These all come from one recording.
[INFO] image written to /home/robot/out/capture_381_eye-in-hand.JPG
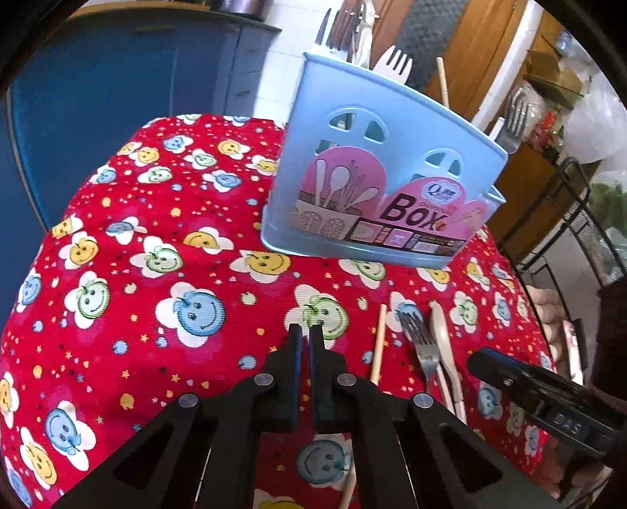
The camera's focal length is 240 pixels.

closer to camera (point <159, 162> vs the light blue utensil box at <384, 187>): light blue utensil box at <384, 187>
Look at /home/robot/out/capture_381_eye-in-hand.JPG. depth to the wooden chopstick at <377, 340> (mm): 147
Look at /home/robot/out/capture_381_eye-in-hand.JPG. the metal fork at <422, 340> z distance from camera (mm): 150
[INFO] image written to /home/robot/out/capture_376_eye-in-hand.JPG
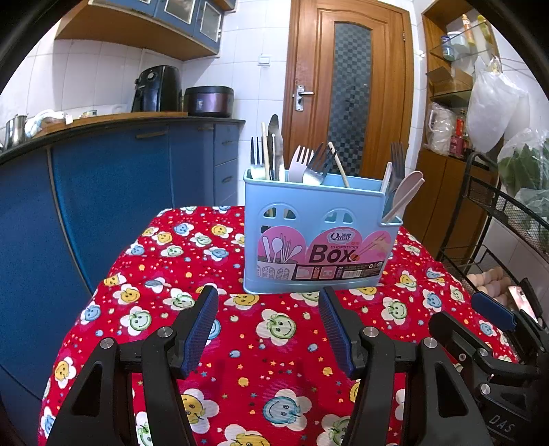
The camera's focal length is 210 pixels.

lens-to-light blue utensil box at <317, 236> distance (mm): 211
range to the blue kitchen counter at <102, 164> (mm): 397
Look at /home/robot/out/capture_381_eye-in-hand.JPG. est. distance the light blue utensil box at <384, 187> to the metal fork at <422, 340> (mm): 106
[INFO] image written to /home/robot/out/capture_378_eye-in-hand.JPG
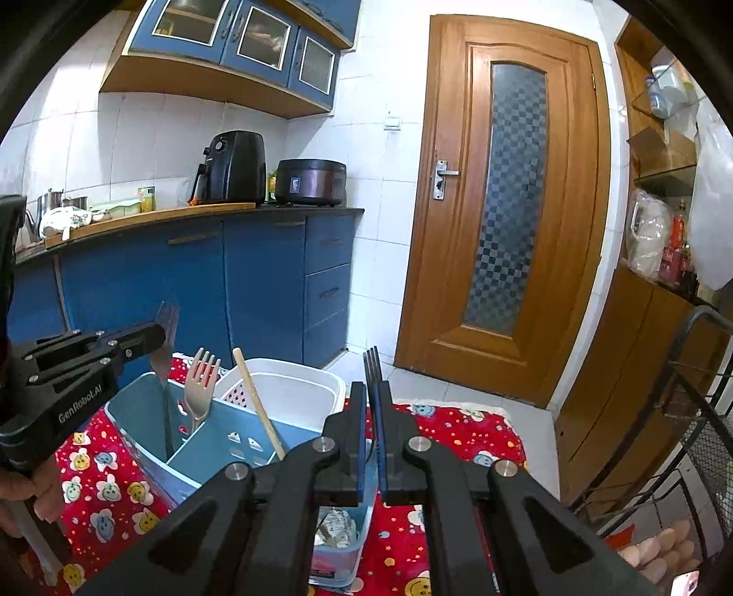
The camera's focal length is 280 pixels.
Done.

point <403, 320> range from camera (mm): 1379
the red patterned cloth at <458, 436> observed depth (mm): 321
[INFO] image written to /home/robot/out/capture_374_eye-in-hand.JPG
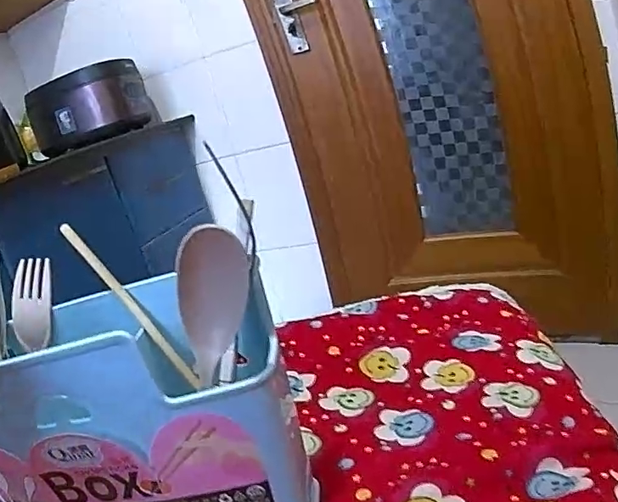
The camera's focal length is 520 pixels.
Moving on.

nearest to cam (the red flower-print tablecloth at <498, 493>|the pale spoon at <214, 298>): pale spoon
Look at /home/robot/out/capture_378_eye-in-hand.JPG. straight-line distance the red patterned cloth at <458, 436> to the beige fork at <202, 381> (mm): 296
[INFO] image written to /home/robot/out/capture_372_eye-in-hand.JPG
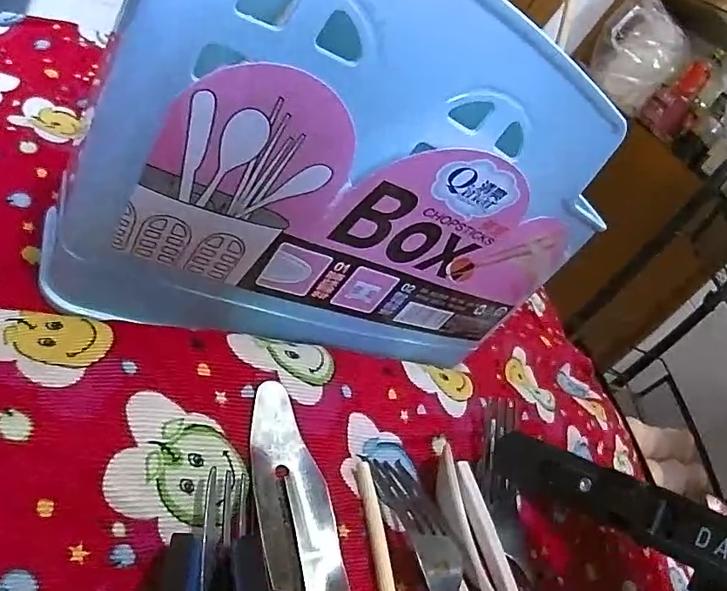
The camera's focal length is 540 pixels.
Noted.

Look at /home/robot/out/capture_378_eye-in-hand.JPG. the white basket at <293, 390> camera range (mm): 307
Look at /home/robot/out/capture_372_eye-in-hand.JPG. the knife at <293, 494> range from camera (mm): 132
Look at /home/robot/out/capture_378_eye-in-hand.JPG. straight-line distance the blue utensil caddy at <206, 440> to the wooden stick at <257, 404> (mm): 63
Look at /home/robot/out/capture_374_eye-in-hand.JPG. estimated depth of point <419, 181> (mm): 1360
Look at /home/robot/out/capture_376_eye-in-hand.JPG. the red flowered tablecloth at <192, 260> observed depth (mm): 302
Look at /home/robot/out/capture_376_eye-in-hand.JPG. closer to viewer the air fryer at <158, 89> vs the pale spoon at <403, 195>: pale spoon
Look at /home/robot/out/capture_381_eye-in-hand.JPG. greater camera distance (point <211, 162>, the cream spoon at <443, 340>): point <211, 162>
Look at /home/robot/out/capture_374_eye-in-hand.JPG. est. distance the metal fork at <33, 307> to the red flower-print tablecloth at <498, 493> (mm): 275
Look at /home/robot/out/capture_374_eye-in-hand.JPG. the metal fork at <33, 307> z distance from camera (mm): 257
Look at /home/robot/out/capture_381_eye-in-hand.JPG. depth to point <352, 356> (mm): 138
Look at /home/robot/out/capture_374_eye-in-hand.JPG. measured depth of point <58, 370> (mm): 197
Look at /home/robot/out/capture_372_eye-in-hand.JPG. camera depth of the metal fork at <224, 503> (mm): 123
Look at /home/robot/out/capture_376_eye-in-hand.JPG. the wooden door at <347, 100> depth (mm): 1092
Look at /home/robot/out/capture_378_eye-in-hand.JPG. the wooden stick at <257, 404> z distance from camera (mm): 155
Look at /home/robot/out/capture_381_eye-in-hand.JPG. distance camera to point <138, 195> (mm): 176
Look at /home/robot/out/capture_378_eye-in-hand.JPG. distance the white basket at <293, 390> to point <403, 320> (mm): 1106
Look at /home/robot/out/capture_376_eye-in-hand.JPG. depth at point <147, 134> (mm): 529
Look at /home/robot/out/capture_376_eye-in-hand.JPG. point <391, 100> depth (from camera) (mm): 1013
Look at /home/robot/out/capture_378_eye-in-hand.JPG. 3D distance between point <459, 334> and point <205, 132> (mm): 1508
